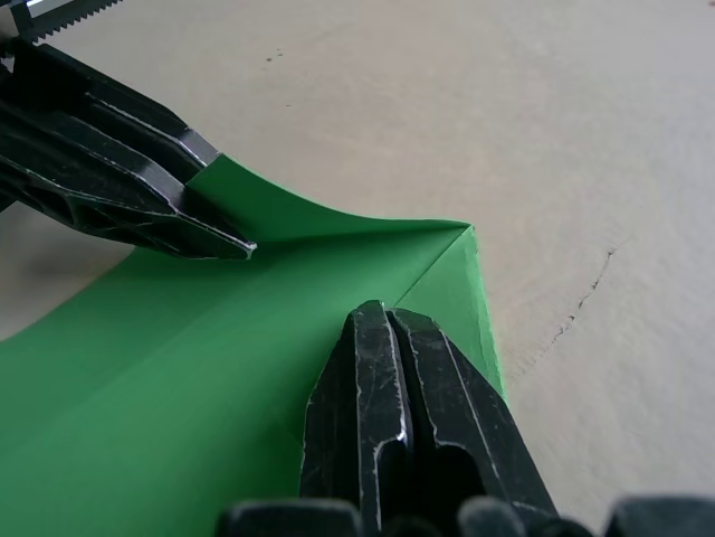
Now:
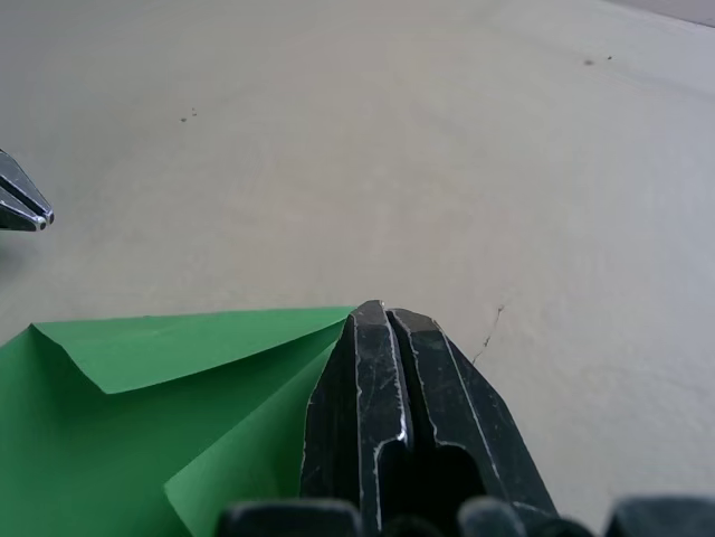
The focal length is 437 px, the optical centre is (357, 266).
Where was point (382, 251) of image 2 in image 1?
[478, 189]
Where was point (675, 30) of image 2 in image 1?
out of view
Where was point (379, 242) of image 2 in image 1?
[474, 180]
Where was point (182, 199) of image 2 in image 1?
[269, 133]
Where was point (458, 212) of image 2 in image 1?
[561, 154]
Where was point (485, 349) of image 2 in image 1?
[593, 292]
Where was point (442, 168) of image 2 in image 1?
[543, 111]
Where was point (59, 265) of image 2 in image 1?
hidden
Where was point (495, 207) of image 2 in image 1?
[603, 151]
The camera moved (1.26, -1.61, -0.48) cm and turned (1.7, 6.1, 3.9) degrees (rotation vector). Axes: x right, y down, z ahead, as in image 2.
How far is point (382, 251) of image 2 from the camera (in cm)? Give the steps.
Match in image 1: (478, 189)
Lens distortion: small
With the camera's turn undone = (478, 189) rotated by (-1.7, -6.1, -3.9) degrees = (424, 198)
Parallax in y = 198 - 251 = -53 px
Pixels from centre = 198 - 266 = -68 px
Depth = (focal length * move down - pixels from centre * move ahead) / parallax = (437 * (-1.61) - (-68) * (-0.48)) / (-53) = (-703.57 - 32.64) / (-53) = -736.21 / (-53) = 13.9 cm
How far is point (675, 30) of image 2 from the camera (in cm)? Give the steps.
Match in image 1: out of view, so can't triangulate
Depth by eye ~ 19.5 cm
